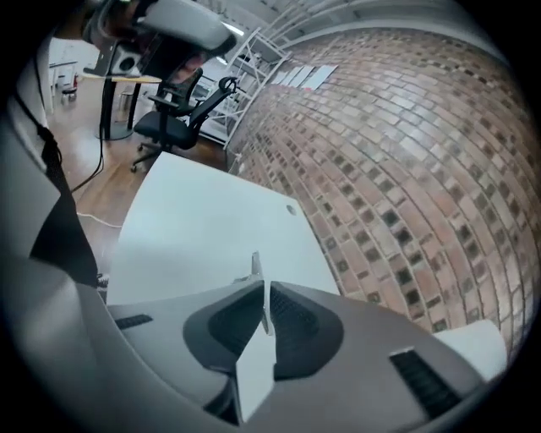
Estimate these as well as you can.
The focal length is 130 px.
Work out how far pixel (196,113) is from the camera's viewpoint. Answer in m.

About 0.869 metres

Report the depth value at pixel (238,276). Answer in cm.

About 24.8 centimetres

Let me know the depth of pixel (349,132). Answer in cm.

About 47.2 centimetres

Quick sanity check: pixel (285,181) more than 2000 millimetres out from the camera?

No

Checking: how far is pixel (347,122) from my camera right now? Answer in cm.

About 47.9 centimetres

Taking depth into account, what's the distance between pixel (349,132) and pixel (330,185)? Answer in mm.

About 279 millimetres

